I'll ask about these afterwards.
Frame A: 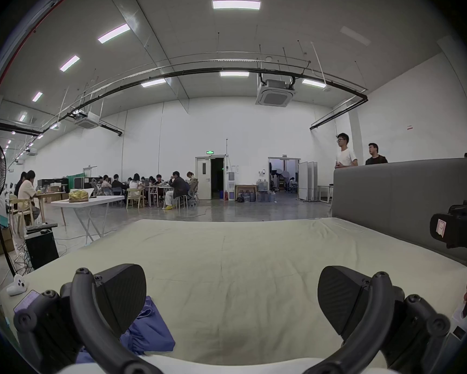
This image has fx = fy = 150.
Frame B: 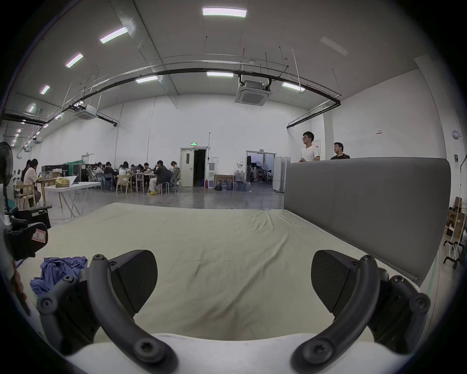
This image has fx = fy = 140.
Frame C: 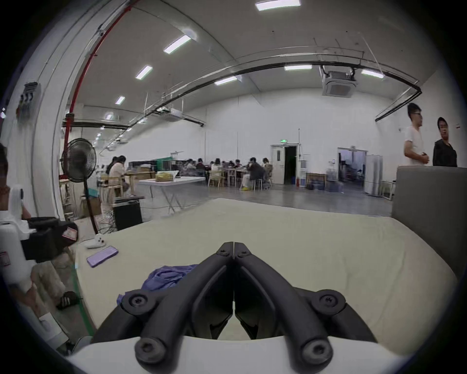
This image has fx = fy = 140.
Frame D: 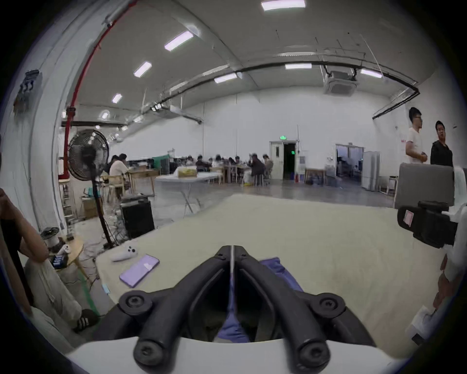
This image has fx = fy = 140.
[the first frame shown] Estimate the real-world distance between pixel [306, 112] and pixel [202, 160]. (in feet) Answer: 21 ft.
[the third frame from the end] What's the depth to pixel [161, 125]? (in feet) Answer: 22 ft.
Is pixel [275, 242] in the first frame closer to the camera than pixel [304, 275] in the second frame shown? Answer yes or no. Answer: No.
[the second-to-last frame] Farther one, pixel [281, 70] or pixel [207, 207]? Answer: Pixel [281, 70].
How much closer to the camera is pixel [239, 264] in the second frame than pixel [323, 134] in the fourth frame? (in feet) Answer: 17 ft.
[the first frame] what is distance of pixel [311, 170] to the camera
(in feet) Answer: 21 ft.
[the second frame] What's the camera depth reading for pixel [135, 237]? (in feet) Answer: 2 ft.
